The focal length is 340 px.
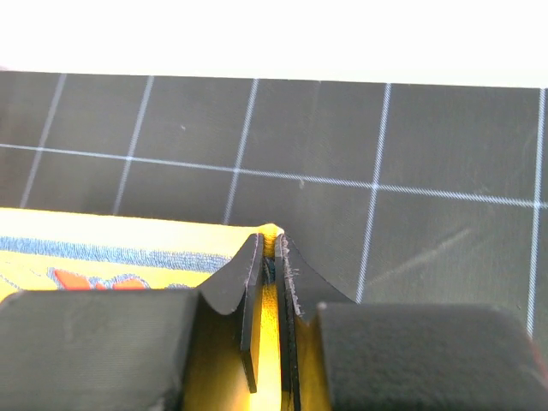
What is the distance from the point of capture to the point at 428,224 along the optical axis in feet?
0.76

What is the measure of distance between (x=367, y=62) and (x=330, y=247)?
5.90 inches

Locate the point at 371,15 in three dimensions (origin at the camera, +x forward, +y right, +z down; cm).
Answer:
(27.2, 7.9, -15.5)

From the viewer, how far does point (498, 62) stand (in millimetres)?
241

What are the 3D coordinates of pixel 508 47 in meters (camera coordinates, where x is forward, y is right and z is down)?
(0.237, 0.166, -0.112)

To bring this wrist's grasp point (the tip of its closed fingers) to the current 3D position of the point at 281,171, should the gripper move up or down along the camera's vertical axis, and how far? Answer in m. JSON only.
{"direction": "up", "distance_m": 0.044}

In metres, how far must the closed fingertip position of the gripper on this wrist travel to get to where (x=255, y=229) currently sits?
0.01

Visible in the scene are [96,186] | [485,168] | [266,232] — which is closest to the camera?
[266,232]

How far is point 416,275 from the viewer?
0.744 ft

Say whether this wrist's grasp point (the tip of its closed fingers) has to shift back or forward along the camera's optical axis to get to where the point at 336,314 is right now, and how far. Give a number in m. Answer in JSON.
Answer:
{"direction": "back", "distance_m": 0.113}

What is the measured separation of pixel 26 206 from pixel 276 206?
243 millimetres

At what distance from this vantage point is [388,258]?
233 millimetres

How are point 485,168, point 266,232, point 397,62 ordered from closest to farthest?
point 266,232, point 485,168, point 397,62

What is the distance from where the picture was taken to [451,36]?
0.831 feet

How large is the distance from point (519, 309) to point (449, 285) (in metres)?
0.04

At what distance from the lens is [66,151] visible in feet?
1.04

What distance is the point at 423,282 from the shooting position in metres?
0.23

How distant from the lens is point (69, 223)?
17.3 centimetres

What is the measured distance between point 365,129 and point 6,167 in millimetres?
345

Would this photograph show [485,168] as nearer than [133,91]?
Yes

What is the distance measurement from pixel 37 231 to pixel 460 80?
29.4 cm

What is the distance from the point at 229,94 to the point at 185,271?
0.18 m

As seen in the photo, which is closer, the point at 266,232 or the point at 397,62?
the point at 266,232

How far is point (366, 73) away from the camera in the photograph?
265mm

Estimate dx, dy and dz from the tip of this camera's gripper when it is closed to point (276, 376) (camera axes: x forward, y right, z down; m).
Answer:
(0.008, 0.004, 0.063)

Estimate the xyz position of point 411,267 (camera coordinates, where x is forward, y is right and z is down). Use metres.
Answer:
(0.229, 0.093, 0.043)

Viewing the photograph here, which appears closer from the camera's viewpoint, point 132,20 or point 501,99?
point 501,99
